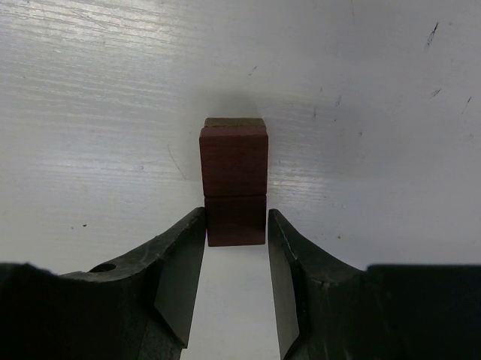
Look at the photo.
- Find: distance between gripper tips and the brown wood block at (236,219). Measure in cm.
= 0.3
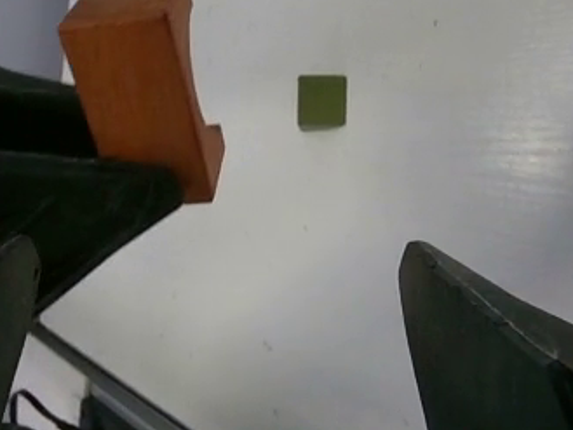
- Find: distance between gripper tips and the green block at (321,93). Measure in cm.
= 26.2
